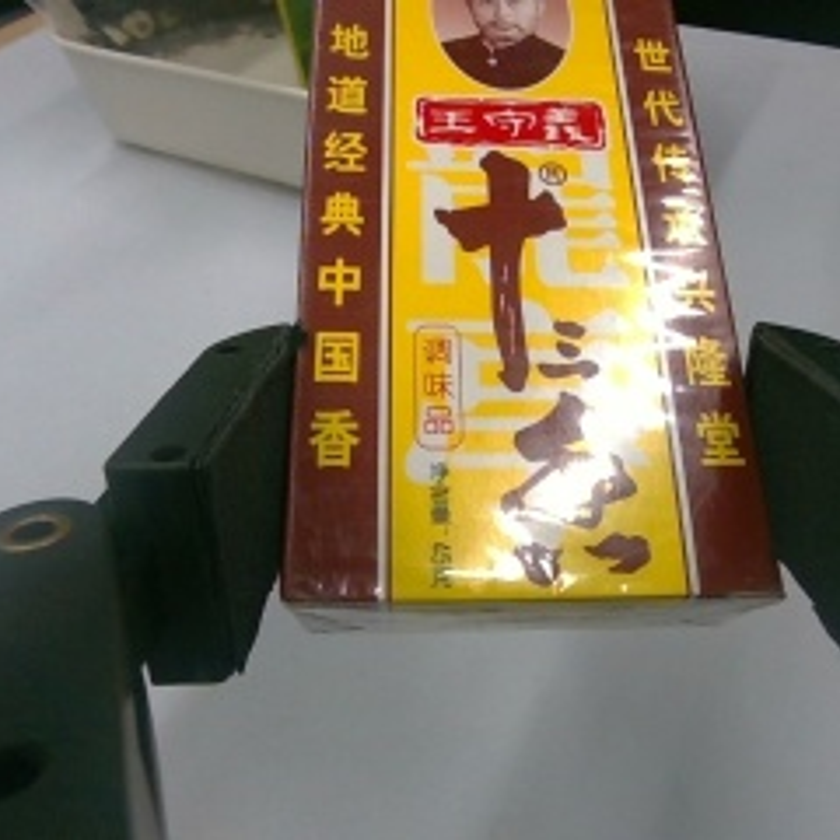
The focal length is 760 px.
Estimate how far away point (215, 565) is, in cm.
7.0
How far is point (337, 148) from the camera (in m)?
0.099
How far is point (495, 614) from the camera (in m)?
0.082
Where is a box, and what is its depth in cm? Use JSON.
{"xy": [523, 467], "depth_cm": 8.5}
